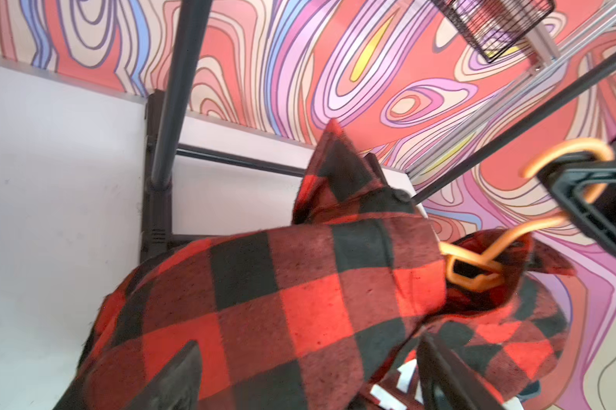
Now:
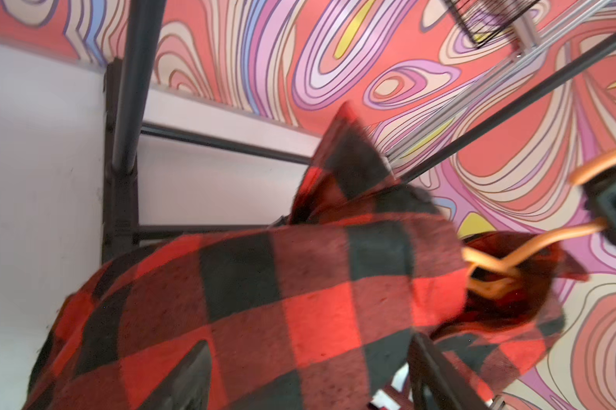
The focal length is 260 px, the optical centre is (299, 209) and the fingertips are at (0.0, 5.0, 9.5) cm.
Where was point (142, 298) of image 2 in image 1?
[163, 288]
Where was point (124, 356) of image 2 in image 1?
[146, 332]
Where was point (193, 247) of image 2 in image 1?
[206, 246]
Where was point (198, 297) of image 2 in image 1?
[208, 288]
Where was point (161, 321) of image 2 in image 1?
[177, 306]
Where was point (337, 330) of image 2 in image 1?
[330, 319]
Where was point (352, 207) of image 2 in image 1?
[342, 208]
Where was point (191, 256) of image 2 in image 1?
[204, 253]
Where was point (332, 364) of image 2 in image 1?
[328, 352]
